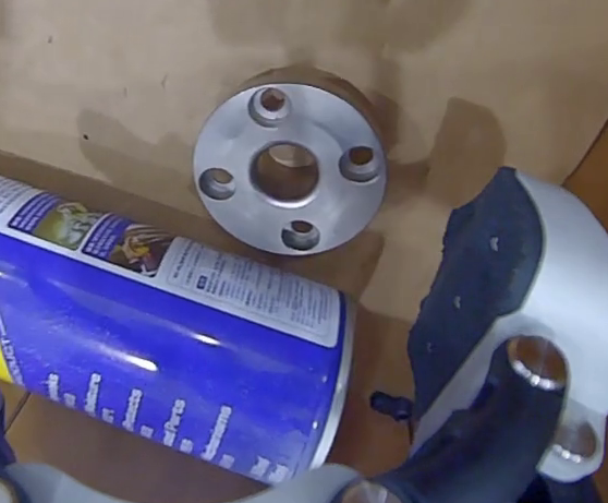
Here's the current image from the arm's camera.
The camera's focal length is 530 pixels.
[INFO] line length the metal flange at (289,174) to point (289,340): 4.7 centimetres
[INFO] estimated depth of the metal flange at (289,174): 15.1 centimetres
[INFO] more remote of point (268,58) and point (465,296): point (268,58)
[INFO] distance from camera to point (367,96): 15.6 centimetres
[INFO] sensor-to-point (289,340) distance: 15.2 centimetres
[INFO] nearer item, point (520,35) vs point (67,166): point (520,35)
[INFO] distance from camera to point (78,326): 14.2 centimetres
